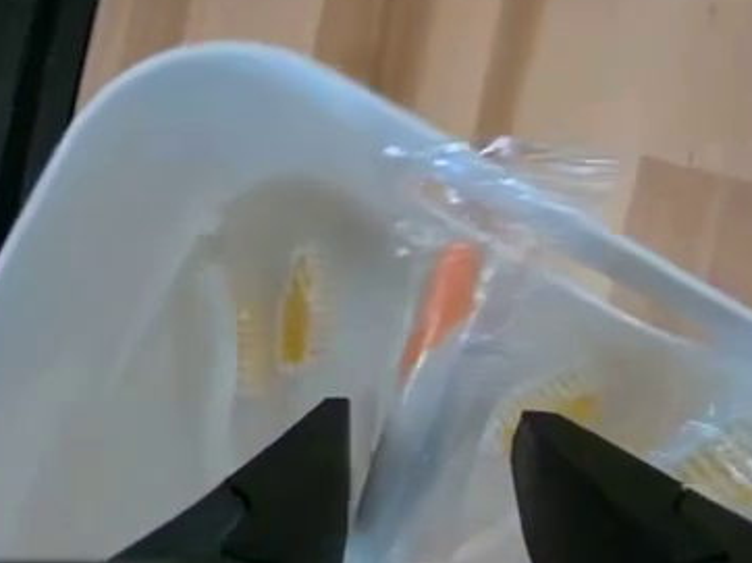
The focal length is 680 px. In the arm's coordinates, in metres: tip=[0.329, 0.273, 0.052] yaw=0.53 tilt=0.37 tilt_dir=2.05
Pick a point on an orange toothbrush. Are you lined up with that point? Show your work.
Orange toothbrush: at (437, 310)
Spot straight below the gripper: (409, 389)
Offset right in the image ≈ 0.007 m
Offset up in the image ≈ 0.019 m
Image right, in the arm's axes = (cos(yaw), sin(yaw)) = (cos(0.53), sin(0.53)) = (0.863, 0.506)
Image up, in the arm's axes = (-sin(yaw), cos(yaw)) = (-0.506, 0.863)
Move = offset right × image right + offset up × image up = 0.007 × (0.863, 0.506) + 0.019 × (-0.506, 0.863) = (-0.004, 0.020) m
Goal = tip + move = (0.329, 0.273) + (-0.004, 0.020) = (0.325, 0.293) m
Distance to move = √((-0.004)² + 0.020²) = 0.02040 m
Lined up (within 0.02 m)? 0.02040 ≥ 0.02, so no
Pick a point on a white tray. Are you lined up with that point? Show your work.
White tray: at (100, 352)
Spot straight below the gripper: (409, 389)
Offset right in the image ≈ -0.075 m
Offset up in the image ≈ 0.009 m
Image right, in the arm's axes = (cos(yaw), sin(yaw)) = (cos(0.53), sin(0.53)) = (0.863, 0.506)
Image up, in the arm's axes = (-sin(yaw), cos(yaw)) = (-0.506, 0.863)
Move = offset right × image right + offset up × image up = -0.075 × (0.863, 0.506) + 0.009 × (-0.506, 0.863) = (-0.069, -0.030) m
Goal = tip + move = (0.329, 0.273) + (-0.069, -0.030) = (0.260, 0.243) m
Distance to move = √((-0.069)² + (-0.030)²) = 0.075 m
Lined up (within 0.02 m)? 0.075 ≥ 0.02, so no
